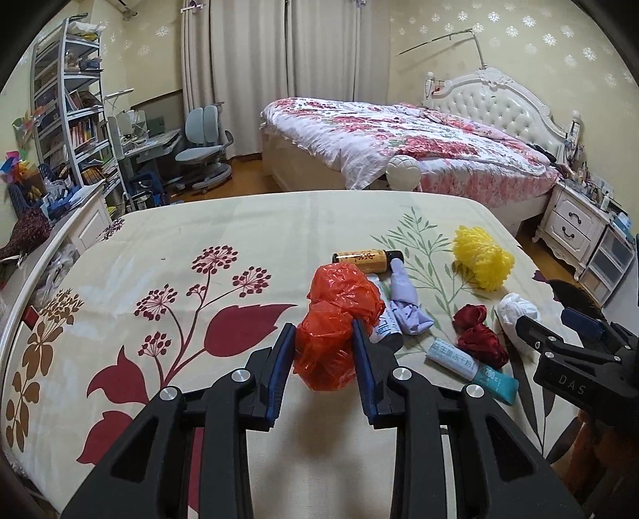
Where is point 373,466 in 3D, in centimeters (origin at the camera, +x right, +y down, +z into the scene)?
(3.3, 12.5, 11.4)

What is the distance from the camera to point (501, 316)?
177 mm

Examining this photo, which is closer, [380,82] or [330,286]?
[330,286]

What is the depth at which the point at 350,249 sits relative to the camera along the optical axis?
278 mm

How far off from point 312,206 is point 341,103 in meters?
1.979

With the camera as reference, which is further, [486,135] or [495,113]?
[495,113]

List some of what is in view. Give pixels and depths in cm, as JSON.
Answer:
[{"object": "flowered tablecloth", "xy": [200, 240], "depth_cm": 30.0}, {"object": "crumpled orange-red plastic bag", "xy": [326, 351], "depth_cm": 10.6}]

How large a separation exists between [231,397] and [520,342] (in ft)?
0.737

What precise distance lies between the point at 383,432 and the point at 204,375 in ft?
0.451

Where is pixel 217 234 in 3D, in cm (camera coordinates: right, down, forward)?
(-14.0, -4.5, 30.8)

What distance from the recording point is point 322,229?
0.309m

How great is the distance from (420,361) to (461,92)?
2889 millimetres

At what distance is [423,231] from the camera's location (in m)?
0.307

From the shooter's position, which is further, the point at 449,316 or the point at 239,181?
the point at 239,181

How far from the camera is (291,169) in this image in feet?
4.589

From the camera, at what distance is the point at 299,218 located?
0.329 m

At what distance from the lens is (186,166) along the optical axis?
2.203 meters

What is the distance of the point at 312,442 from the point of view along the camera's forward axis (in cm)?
12.8
